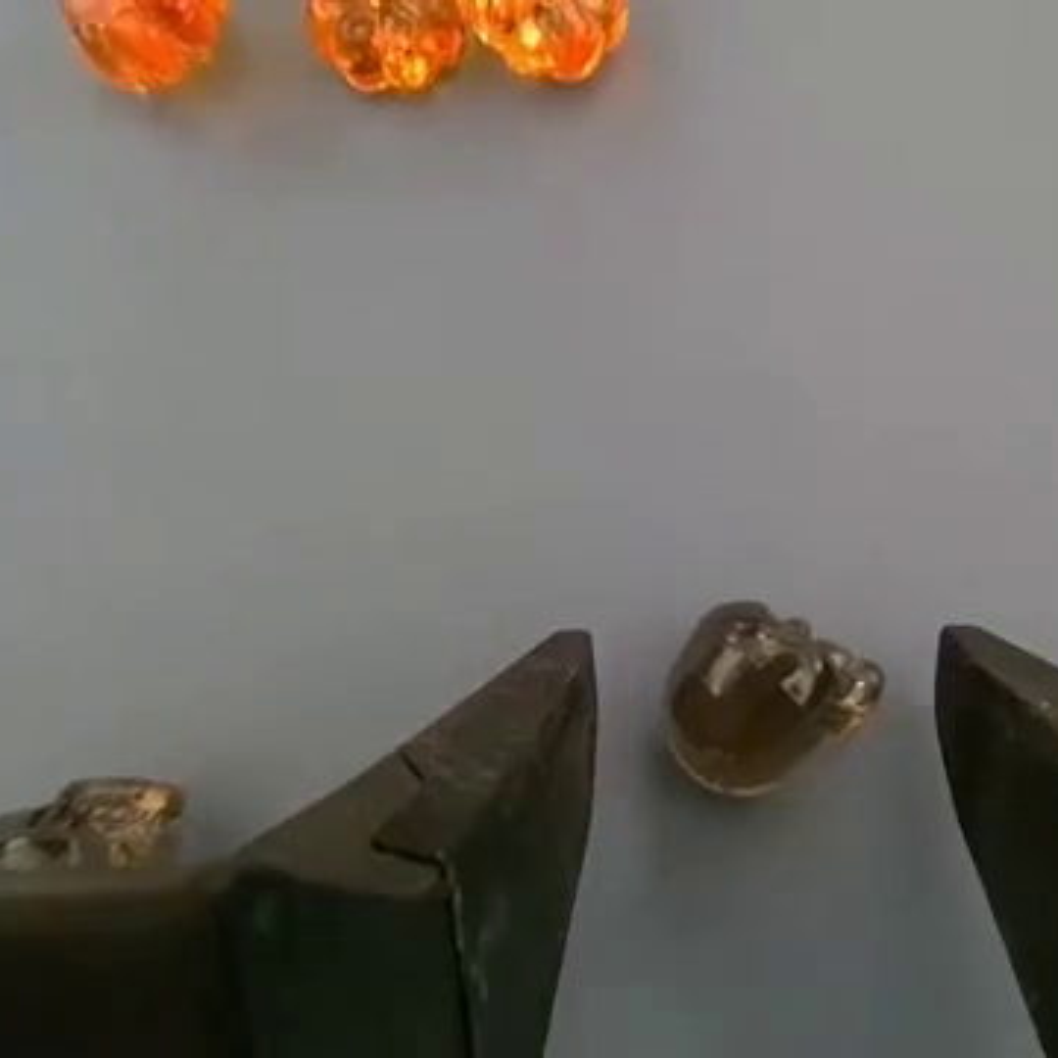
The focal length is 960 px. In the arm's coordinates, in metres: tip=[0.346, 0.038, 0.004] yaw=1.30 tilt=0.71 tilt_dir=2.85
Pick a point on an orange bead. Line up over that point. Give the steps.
Orange bead: pixel (136, 54)
Going straight down, the gripper lands at: (756, 689)
Offset right in the image: about -0.083 m
Offset up in the image: about 0.085 m
Image right, in the arm's axes = (cos(yaw), sin(yaw)) = (cos(1.30), sin(1.30)) = (0.267, 0.964)
Image up, in the arm's axes = (-sin(yaw), cos(yaw)) = (-0.964, 0.267)
Move = offset right * image right + offset up * image up = -0.083 * (0.267, 0.964) + 0.085 * (-0.964, 0.267) = (-0.104, -0.057) m
Goal = tip + move = (0.346, 0.038) + (-0.104, -0.057) = (0.242, -0.019) m
Distance to move = sqrt((-0.104)^2 + (-0.057)^2) = 0.119 m
Lined up to begin with (within 0.02 m)? 0.119 >= 0.02, so no
